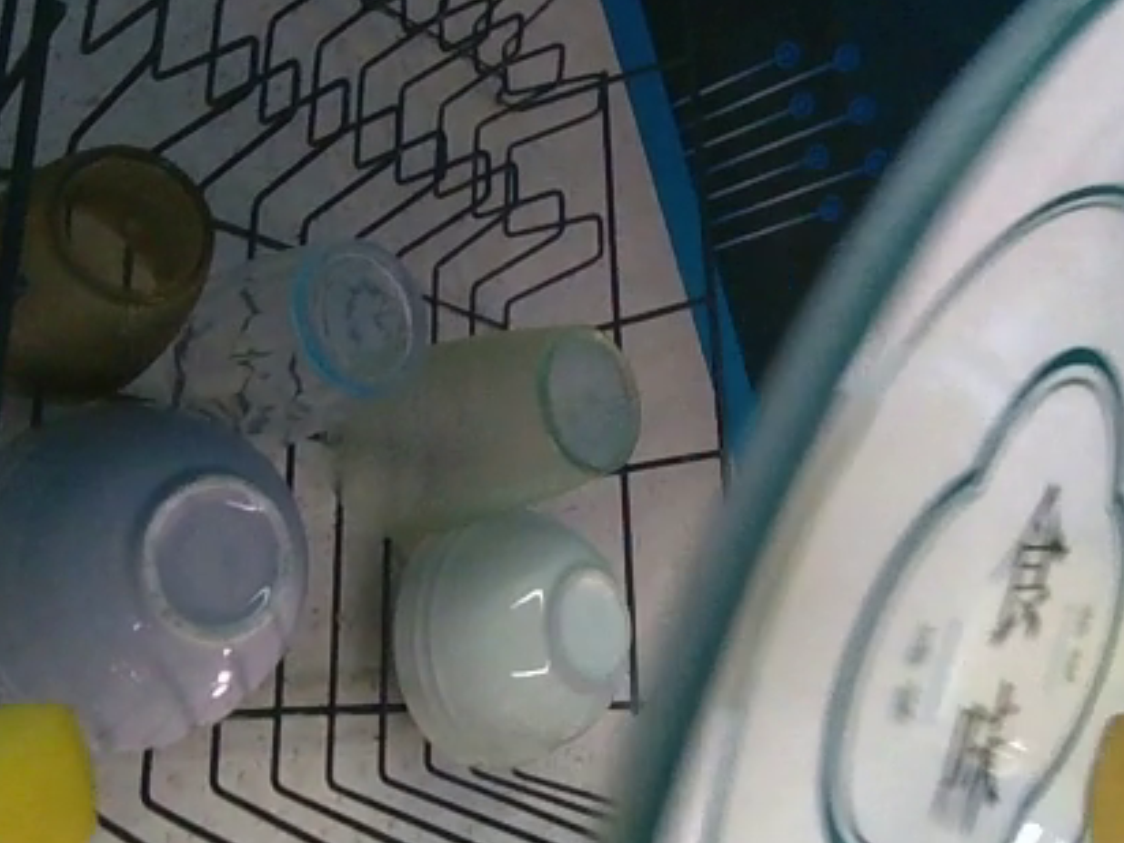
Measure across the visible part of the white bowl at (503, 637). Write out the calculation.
True span ≈ 10.1 cm
Edges: (393, 667), (626, 608)
Span in the image = √((626 − 393)² + (667 − 608)²) = 240 px
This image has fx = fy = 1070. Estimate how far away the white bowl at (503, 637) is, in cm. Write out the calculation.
Depth = focal length × true span ÷ span in the image = 1070 × 10.1 ÷ 240 = 45.0 cm
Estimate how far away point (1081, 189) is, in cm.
12.1
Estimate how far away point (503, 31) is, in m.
0.635
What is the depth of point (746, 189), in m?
0.767
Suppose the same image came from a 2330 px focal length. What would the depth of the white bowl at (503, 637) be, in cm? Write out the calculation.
Depth = focal length × true span ÷ span in the image = 2330 × 10.1 ÷ 240 = 98.1 cm
